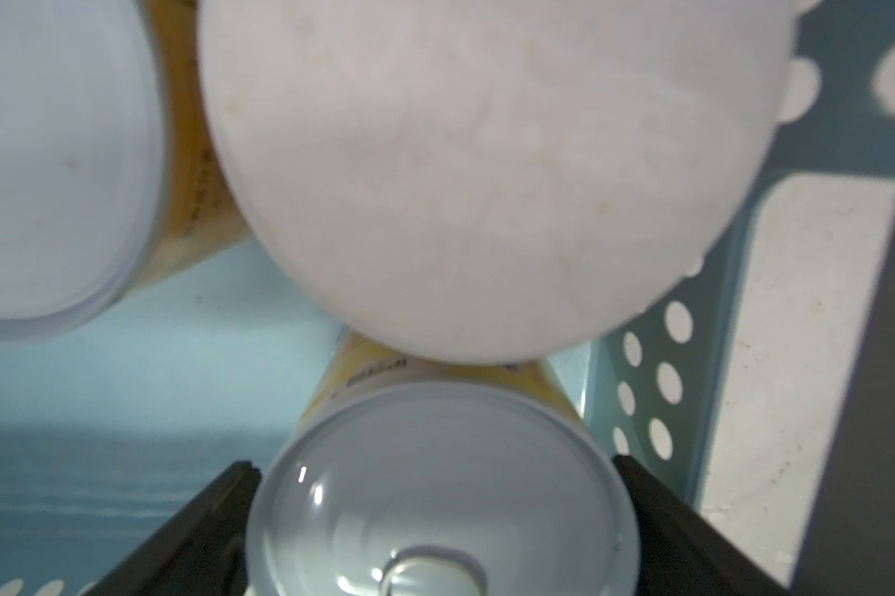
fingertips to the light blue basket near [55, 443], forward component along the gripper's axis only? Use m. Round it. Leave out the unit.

0.04

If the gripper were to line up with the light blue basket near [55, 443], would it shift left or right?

left

